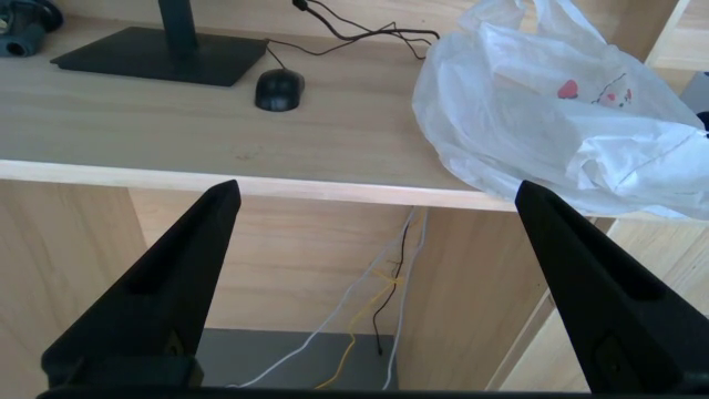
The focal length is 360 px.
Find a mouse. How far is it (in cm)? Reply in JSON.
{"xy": [281, 82], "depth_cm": 39.8}
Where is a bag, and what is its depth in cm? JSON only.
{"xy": [545, 110], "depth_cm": 25.0}
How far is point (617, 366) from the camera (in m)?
0.08
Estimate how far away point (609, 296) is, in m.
0.08
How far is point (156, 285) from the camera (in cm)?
8.5
